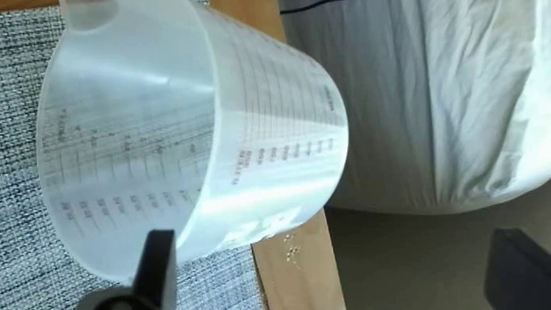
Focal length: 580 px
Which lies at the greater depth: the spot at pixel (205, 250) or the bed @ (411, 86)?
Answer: bed @ (411, 86)
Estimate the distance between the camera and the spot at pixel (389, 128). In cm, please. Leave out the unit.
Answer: 68.9
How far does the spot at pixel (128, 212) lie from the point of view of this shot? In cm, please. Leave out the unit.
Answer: 32.0
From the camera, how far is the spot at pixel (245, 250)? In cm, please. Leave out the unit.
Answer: 39.9
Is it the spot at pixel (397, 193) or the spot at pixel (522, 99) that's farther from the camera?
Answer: spot at pixel (397, 193)
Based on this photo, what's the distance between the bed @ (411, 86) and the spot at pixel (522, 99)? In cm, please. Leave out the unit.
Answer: 11.0
